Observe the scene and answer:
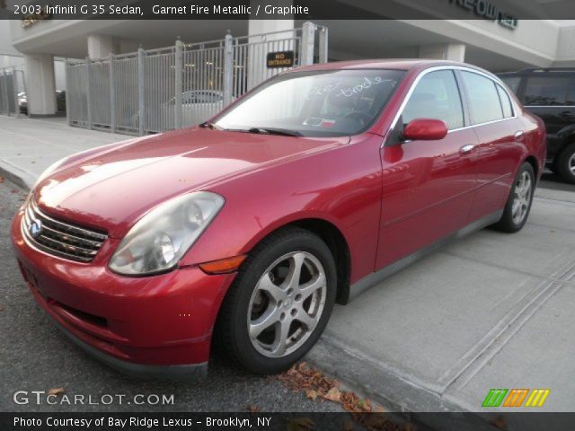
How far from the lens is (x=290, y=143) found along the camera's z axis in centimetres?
270

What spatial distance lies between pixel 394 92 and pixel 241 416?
209cm

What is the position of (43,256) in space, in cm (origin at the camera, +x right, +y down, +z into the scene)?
(-111, 19, 212)

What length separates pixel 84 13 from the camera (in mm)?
16828

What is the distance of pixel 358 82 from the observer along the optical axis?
3.18 meters

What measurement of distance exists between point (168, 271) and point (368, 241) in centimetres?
123

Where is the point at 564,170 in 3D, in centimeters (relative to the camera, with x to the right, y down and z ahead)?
(461, -76, 775)

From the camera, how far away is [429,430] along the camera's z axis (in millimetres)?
1983

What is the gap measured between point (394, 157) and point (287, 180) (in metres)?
0.83

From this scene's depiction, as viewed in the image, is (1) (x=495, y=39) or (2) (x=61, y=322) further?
(1) (x=495, y=39)

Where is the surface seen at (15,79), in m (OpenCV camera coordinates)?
(-13.37, -6.70, 22.92)

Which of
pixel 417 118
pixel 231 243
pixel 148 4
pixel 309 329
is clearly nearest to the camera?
pixel 231 243

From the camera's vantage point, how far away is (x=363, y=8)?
12.8 m

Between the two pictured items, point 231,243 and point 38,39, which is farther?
point 38,39

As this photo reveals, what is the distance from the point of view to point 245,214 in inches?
79.4

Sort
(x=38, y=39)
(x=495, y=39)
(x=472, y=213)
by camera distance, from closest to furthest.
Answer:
(x=472, y=213)
(x=495, y=39)
(x=38, y=39)

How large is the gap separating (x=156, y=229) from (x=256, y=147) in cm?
93

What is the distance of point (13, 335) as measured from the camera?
2562 millimetres

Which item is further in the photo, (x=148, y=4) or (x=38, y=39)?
(x=38, y=39)

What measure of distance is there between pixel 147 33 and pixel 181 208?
688 inches

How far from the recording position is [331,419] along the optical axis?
2.05 meters

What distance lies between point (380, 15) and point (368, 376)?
13241 millimetres

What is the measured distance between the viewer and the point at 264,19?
35.5ft
